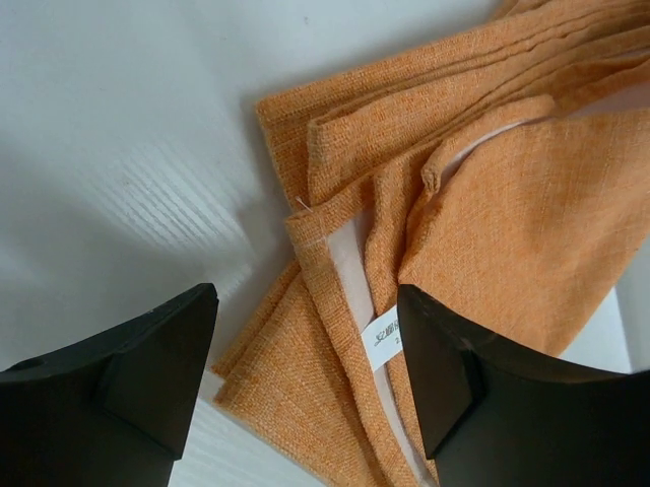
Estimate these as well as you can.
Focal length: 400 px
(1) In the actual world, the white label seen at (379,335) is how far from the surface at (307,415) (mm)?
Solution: Straight line: 49 mm.
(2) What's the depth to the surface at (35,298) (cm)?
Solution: The camera is 12.0 cm from the surface at (35,298).
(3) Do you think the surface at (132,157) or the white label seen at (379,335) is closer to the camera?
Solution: Should be the surface at (132,157).
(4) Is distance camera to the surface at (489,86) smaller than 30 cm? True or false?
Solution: true
